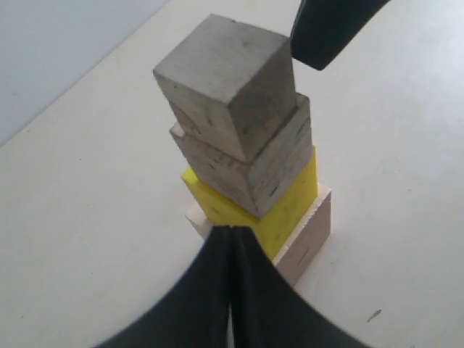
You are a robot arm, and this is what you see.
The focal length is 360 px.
In a camera frame with z pointing forward, is the z-offset from the top cube at (226, 81) to the yellow cube at (272, 228) negative or positive?
Answer:
positive
Looking from the bottom of the picture upward, is the top cube at (226, 81) seen earlier than the yellow cube at (272, 228)?
Answer:
no
A robot ignoring depth compares the image sizes of the yellow cube at (272, 228) and the top cube at (226, 81). Would it underestimate or overestimate the true size of the top cube at (226, 81) relative to the yellow cube at (272, 228)?
Answer:
overestimate
